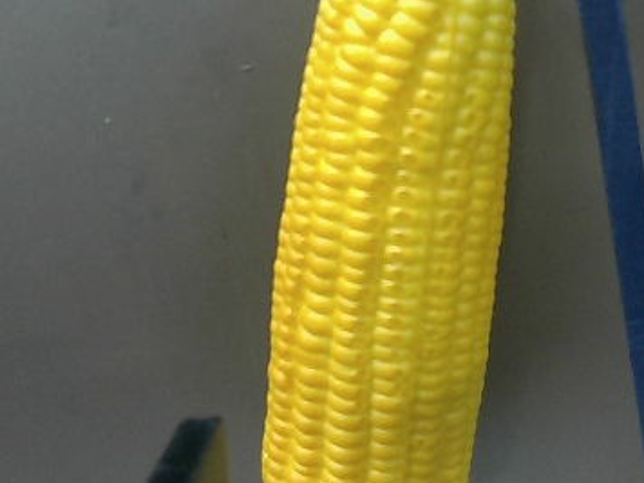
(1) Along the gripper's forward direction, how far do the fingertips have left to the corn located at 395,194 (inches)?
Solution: about 0.4 inches
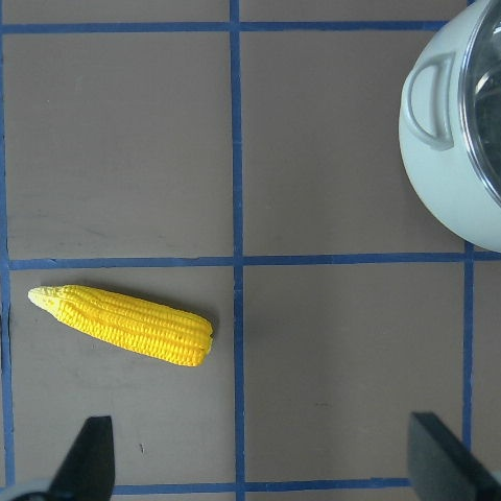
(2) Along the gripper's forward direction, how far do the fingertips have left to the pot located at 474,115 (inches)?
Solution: about 8.5 inches
